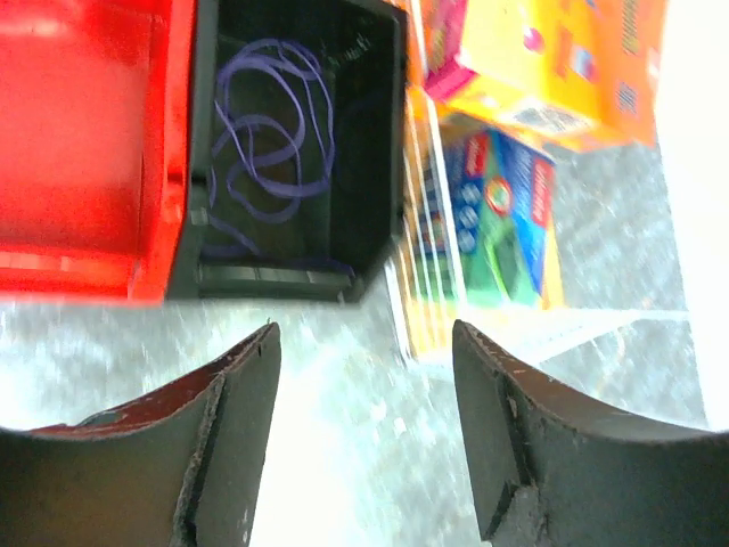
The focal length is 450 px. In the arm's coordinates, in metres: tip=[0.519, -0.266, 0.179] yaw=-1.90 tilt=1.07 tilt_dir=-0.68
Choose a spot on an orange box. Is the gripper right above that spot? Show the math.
Orange box: at (553, 71)
Going straight down, the gripper lands at: (237, 327)
Gap right in the image ≈ 0.128 m
Gap up in the image ≈ 0.137 m
Image right, in the arm's axes = (cos(yaw), sin(yaw)) = (cos(-1.90), sin(-1.90)) = (-0.323, -0.946)
Image up, in the arm's axes = (-sin(yaw), cos(yaw)) = (0.946, -0.323)
Move = gap right * image right + gap up * image up = 0.128 * (-0.323, -0.946) + 0.137 * (0.946, -0.323) = (0.088, -0.165) m
Target = tip + move = (0.519, -0.266) + (0.088, -0.165) = (0.607, -0.431) m
Length of the move = sqrt(0.088^2 + (-0.165)^2) = 0.187 m
Lined up (within 0.02 m)? 0.187 >= 0.02, so no
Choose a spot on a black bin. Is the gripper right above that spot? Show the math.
Black bin: at (333, 242)
Going straight down, the gripper lands at: (237, 327)
Gap right in the image ≈ 0.062 m
Gap up in the image ≈ 0.058 m
Image right, in the arm's axes = (cos(yaw), sin(yaw)) = (cos(-1.90), sin(-1.90)) = (-0.323, -0.946)
Image up, in the arm's axes = (-sin(yaw), cos(yaw)) = (0.946, -0.323)
Move = gap right * image right + gap up * image up = 0.062 * (-0.323, -0.946) + 0.058 * (0.946, -0.323) = (0.035, -0.077) m
Target = tip + move = (0.519, -0.266) + (0.035, -0.077) = (0.554, -0.343) m
Length of the move = sqrt(0.035^2 + (-0.077)^2) = 0.085 m
Lined up (within 0.02 m)? 0.085 >= 0.02, so no
